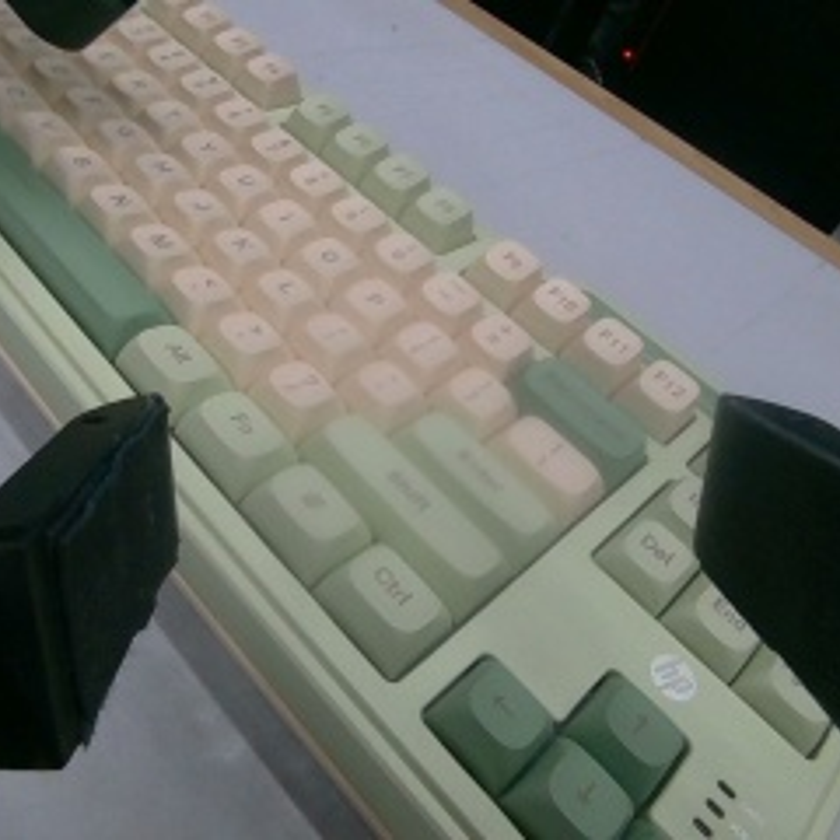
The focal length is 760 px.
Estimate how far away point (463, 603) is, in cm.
15.1
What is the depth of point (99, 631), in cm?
7.6
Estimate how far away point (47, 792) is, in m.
0.130
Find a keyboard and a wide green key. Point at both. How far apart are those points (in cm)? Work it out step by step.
Keyboard: pixel (194, 246), depth: about 20.3 cm
Wide green key: pixel (113, 306), depth: about 17.3 cm
Offset across the image: about 2.3 cm
Depth offset = 20.3 - 17.3 = 3.0 cm
Distance = sqrt(offset across the image^2 + depth offset^2) = sqrt(2.3^2 + 3.0^2) = 3.8 cm
